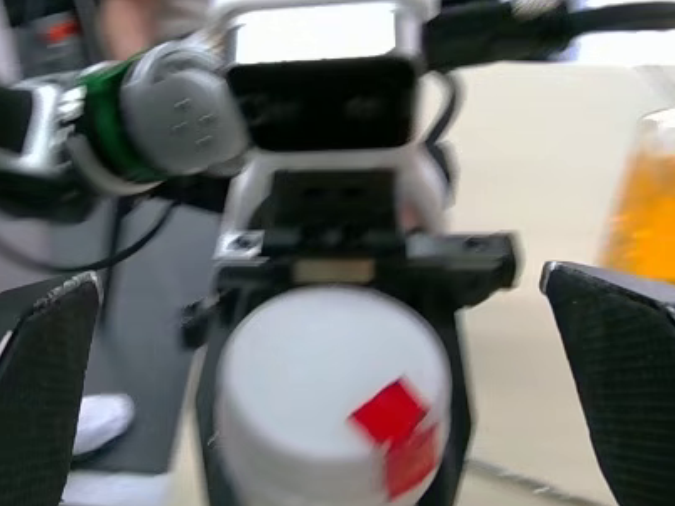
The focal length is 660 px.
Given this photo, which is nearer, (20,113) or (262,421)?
(262,421)

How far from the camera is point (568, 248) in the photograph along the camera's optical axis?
41.4cm

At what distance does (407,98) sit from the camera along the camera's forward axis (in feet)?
0.457

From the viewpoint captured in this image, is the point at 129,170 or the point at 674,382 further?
the point at 129,170

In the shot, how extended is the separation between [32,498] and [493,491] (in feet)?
0.836

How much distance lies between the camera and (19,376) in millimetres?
68

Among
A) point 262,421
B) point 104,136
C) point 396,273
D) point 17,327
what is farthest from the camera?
point 104,136

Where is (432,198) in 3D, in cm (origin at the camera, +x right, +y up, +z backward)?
(2.8, 1.6, -20.2)

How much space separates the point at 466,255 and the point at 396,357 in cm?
7.2

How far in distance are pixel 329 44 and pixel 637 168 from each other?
0.260m

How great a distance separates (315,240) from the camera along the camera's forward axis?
166 millimetres

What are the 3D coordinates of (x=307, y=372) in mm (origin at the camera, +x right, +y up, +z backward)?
(-4, -17, -95)

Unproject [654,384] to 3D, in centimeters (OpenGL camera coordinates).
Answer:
(3.6, -1.5, -8.0)

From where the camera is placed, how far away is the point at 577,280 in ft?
0.324

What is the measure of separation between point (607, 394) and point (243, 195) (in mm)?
115

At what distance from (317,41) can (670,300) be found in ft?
0.259

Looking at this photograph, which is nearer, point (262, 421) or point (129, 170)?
point (262, 421)

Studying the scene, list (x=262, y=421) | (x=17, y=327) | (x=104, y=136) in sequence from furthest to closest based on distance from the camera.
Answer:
(x=104, y=136)
(x=262, y=421)
(x=17, y=327)

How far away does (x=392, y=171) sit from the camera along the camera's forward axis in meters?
0.169

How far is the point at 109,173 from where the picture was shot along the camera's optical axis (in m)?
0.313

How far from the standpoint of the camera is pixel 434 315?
0.165 m

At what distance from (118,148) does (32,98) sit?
6.0cm

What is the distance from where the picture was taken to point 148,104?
28.1 centimetres
